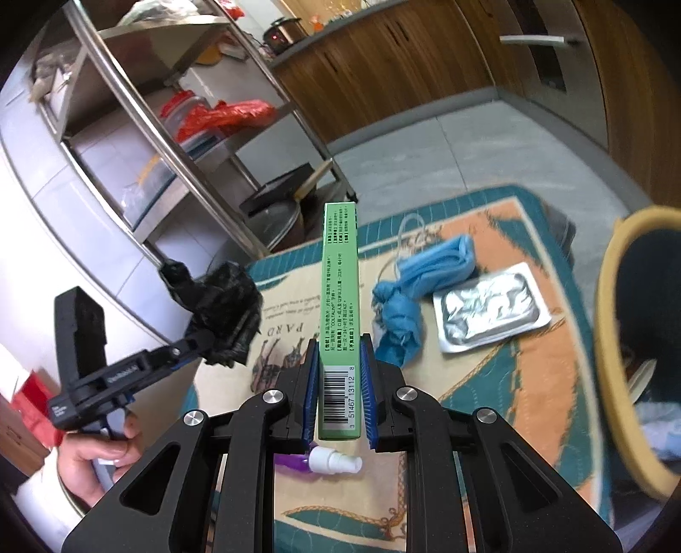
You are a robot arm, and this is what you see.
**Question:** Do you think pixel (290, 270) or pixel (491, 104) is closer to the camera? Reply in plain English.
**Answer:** Pixel (290, 270) is closer.

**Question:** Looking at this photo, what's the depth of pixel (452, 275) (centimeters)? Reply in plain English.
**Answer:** That's 21.5 centimeters.

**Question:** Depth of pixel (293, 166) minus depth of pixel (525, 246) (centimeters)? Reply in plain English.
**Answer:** by 107.2 centimeters

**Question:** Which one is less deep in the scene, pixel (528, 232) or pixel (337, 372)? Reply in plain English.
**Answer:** That would be pixel (337, 372).

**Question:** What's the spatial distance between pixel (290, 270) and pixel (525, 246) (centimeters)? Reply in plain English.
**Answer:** About 32.9 centimeters.

